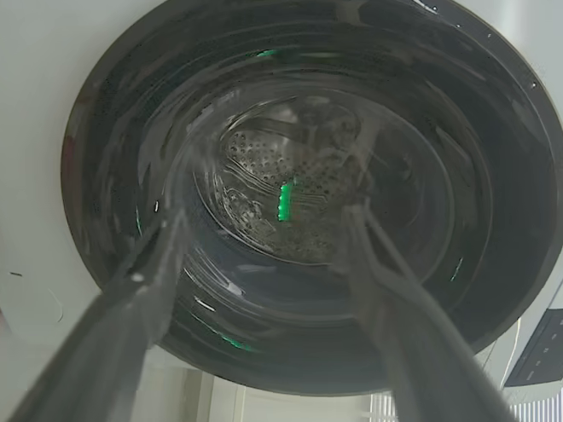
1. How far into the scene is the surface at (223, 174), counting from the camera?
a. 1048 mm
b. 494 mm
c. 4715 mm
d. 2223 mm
b
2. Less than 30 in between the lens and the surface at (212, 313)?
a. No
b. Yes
b
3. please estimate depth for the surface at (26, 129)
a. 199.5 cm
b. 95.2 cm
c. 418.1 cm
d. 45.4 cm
d
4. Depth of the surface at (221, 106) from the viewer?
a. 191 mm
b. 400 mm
b
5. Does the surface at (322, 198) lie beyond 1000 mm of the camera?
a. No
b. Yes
a
